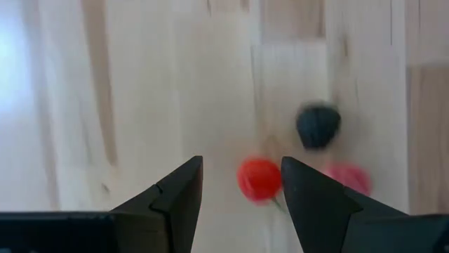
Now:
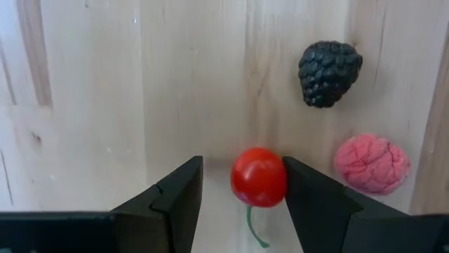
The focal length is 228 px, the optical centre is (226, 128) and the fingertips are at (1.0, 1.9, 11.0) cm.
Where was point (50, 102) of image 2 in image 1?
[116, 161]
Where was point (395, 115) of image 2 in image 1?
[379, 150]
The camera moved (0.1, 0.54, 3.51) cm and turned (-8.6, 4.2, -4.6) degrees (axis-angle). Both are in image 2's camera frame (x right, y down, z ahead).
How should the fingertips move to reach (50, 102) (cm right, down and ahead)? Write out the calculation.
Same point in image 1: (116, 161)
Lens distortion: small
Without the rotation = (116, 161) rotated by (8.6, -4.2, 4.6) degrees = (95, 117)
Disparity in x = 95 − 50 = 45 px
Pixels from centre = 95 − 226 = -131 px
Depth = (focal length × move right − pixels from centre × move ahead) ÷ disparity = (228 × 0.1 − (-131) × 3.51) ÷ 45 = (22.8 − (-459.81)) ÷ 45 = 482.61 ÷ 45 = 10.7 cm
Right of the camera = (x − centre x) × depth ÷ focal length = (50 − 226) × 10.7 ÷ 228 = -8.3 cm
Down from the camera = (y − centre y) × depth ÷ focal length = (102 − 128) × 10.7 ÷ 228 = -1.2 cm
Offset = (right, down, depth) − fingertips = (-8.3, -1.2, 10.7) − (1.0, 1.9, 11.0) = (-9.3, -3.1, -0.3) cm
Between the fingers? no
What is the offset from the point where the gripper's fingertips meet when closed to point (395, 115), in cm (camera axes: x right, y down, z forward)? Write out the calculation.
Same point in image 1: (379, 150)
Lens distortion: small
Without the rotation = (379, 150) rotated by (8.6, -4.2, 4.6) degrees = (354, 126)
Disparity in x = 354 − 395 = -41 px
Pixels from centre = 354 − 226 = 128 px
Depth = (focal length × move right − pixels from centre × move ahead) ÷ disparity = (228 × 0.1 − 128 × 3.51) ÷ (-41) = (22.8 − 449.28) ÷ (-41) = -426.48 ÷ (-41) = 10.4 cm
Right of the camera = (x − centre x) × depth ÷ focal length = (395 − 226) × 10.4 ÷ 228 = 7.7 cm
Down from the camera = (y − centre y) × depth ÷ focal length = (115 − 128) × 10.4 ÷ 228 = -0.6 cm
Offset = (right, down, depth) − fingertips = (7.7, -0.6, 10.4) − (1.0, 1.9, 11.0) = (6.7, -2.5, -0.6) cm
Between the fingers? no
